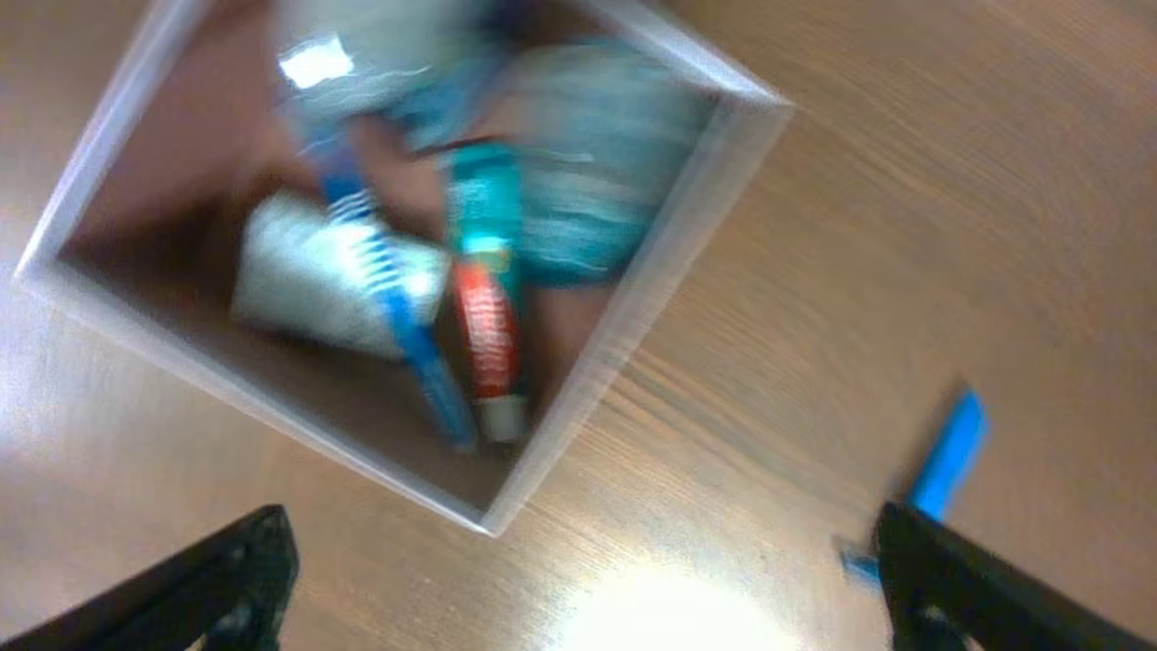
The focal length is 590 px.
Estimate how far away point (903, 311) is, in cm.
31.4
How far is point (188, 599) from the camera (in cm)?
7.0
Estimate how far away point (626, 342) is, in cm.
31.0
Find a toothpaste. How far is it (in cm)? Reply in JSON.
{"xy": [483, 169], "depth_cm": 29.0}
